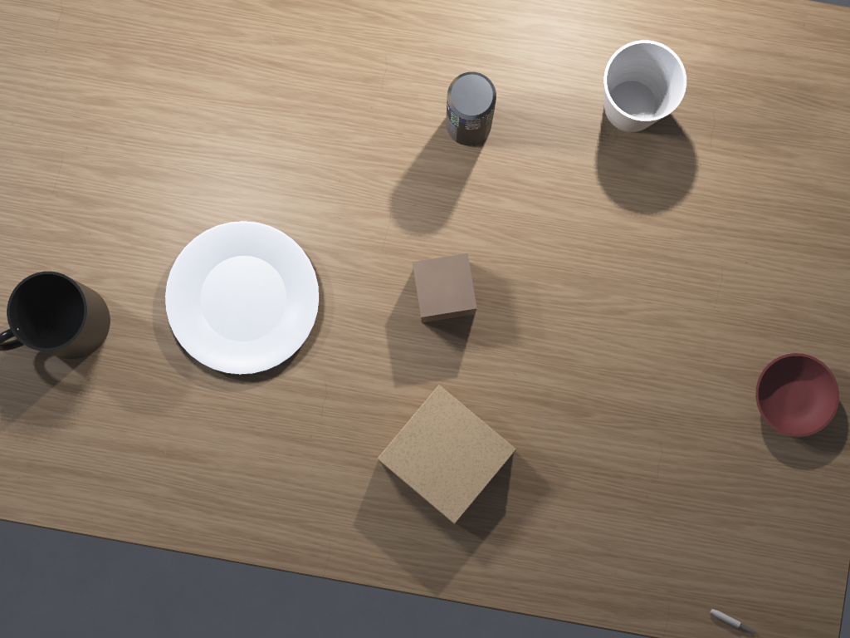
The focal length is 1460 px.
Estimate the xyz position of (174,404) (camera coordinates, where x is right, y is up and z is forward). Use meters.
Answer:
(-0.286, -0.097, 1.667)

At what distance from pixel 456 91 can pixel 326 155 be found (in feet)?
0.669

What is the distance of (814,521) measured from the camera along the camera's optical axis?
1.650m

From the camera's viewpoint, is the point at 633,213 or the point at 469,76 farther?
the point at 633,213

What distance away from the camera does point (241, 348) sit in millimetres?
1665

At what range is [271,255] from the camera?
1675 mm

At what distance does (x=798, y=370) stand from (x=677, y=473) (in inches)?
7.11

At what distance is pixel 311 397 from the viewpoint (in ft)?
5.469

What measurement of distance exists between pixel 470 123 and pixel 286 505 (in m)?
0.476

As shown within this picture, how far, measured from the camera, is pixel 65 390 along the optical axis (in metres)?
1.669

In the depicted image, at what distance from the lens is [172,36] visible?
1.710 m

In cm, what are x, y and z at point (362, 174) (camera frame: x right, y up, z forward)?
(-7.3, 16.8, 169.3)

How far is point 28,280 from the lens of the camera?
1572mm

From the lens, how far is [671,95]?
1635 millimetres

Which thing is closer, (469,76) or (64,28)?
(469,76)

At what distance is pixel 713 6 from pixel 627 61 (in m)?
0.155
